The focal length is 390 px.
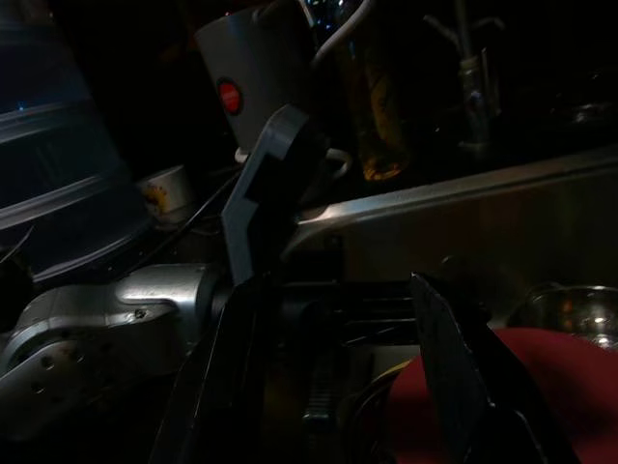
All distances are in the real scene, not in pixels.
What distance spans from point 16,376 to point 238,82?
0.38 m

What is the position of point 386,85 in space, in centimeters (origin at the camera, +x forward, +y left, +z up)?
(48.7, -10.1, 17.0)

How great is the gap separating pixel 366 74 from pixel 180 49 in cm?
30.7

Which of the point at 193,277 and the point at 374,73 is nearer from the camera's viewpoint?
the point at 193,277

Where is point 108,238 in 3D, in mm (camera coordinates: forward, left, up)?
(577, 289, -23)

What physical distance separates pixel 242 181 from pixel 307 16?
0.25m

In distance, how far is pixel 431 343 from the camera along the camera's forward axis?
0.09 meters

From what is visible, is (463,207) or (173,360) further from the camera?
(463,207)

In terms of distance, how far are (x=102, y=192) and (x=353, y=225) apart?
0.36 metres

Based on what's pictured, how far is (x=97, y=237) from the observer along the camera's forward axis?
56.7cm

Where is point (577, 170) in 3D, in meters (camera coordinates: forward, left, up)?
(0.418, -0.292, 0.055)

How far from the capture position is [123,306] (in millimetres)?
198

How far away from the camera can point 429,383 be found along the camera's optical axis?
93mm

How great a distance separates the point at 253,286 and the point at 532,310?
0.45 meters

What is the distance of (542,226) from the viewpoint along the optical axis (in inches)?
17.26

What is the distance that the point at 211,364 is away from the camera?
2.84 inches

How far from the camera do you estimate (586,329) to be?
15.95 inches

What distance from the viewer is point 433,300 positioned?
94 mm

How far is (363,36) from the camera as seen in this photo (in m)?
0.45

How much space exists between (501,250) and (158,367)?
0.40 metres

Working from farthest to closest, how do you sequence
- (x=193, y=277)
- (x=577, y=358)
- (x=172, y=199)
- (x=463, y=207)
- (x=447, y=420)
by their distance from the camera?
(x=172, y=199)
(x=463, y=207)
(x=577, y=358)
(x=193, y=277)
(x=447, y=420)

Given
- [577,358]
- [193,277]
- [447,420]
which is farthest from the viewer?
[577,358]

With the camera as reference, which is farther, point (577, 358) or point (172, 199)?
point (172, 199)
